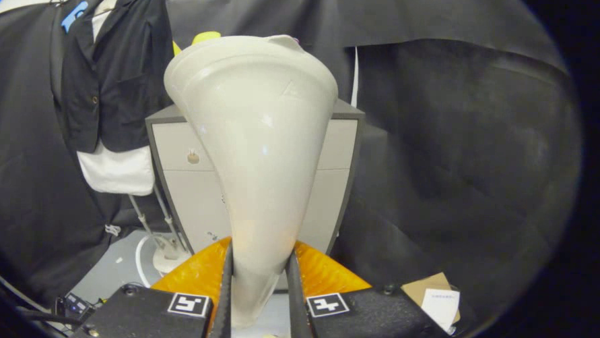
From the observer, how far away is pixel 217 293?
0.251 feet

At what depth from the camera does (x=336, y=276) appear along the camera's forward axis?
3.76 inches

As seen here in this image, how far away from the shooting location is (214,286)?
3.22 inches

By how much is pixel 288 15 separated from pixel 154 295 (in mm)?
708

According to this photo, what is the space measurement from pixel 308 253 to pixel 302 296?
45mm

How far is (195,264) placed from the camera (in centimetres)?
9.9

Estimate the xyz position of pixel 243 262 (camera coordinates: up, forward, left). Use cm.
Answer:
(-5.8, 10.4, 2.8)

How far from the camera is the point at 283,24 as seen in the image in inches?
19.30

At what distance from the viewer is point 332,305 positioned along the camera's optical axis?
0.066m

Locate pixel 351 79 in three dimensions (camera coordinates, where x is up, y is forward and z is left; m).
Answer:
(0.314, 0.620, -0.175)

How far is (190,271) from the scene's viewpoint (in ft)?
0.296

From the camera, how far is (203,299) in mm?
64
